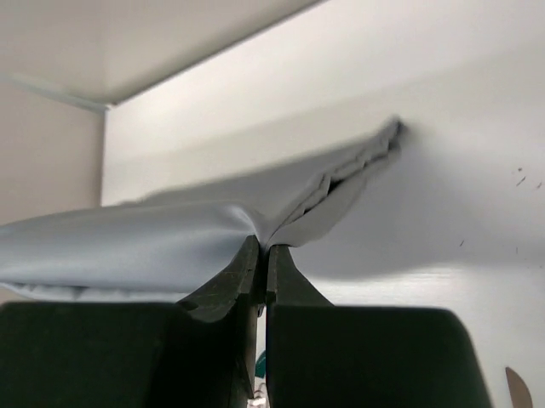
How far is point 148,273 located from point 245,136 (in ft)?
1.195

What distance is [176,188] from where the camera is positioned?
618mm

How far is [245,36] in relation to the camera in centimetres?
57.2

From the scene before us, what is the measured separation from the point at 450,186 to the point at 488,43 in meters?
0.157

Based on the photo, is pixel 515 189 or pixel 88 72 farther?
pixel 88 72

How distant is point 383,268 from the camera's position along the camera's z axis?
0.384 m

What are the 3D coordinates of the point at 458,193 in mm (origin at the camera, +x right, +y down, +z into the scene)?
(189, -9, 351)

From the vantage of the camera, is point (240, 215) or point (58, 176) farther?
point (58, 176)

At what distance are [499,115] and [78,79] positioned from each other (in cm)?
76.0

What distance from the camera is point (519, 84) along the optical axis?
33.0cm

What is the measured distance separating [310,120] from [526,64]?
24.8 centimetres

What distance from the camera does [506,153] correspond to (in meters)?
0.330

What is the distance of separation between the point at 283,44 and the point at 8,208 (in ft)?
2.046

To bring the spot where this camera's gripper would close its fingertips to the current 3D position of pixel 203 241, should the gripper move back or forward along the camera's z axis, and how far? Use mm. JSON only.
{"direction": "forward", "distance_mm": 32}

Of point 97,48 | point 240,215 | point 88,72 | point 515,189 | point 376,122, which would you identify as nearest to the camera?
point 240,215

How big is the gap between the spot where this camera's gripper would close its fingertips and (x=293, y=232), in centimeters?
1.8

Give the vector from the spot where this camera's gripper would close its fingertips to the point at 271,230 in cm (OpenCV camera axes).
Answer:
(0.2, -0.6, 0.1)

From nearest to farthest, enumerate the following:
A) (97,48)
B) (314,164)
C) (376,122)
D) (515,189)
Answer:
(515,189) → (376,122) → (314,164) → (97,48)

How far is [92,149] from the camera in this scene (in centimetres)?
81.0

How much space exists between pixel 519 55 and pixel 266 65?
1.105 ft

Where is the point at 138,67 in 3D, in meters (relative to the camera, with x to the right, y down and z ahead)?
(-0.283, -0.268, 0.662)

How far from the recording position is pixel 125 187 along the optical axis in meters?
0.733

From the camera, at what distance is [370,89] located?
0.422m

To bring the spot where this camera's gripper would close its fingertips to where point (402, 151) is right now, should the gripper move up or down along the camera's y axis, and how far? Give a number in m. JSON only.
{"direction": "up", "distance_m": 0.077}

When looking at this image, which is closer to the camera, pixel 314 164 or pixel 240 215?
pixel 240 215

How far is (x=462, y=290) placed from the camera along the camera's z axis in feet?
1.112

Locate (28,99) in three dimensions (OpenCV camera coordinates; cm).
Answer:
(-54.1, -22.1, 71.1)
